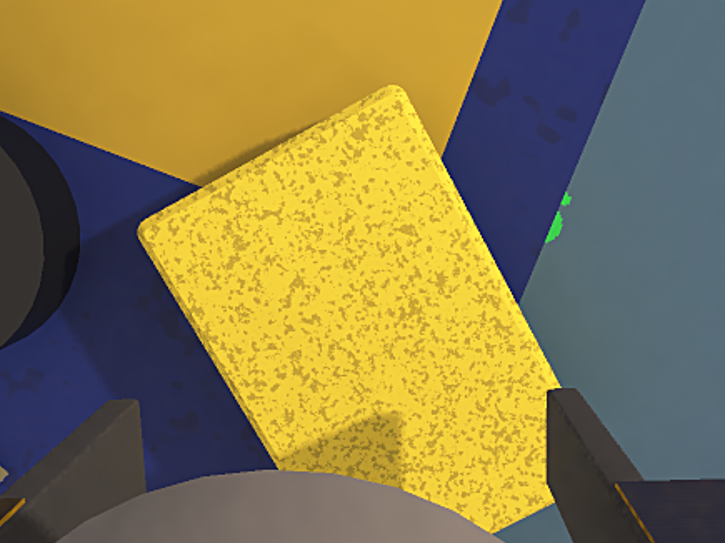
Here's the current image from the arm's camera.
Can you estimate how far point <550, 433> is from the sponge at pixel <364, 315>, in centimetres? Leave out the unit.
4.7
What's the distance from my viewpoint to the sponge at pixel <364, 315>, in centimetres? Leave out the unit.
16.0
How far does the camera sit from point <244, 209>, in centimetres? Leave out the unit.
15.8
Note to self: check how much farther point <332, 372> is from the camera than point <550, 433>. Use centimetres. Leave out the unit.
3.2
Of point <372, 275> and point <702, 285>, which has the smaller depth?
point <372, 275>
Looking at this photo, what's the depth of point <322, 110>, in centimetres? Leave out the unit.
18.3
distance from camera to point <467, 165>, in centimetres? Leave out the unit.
18.3
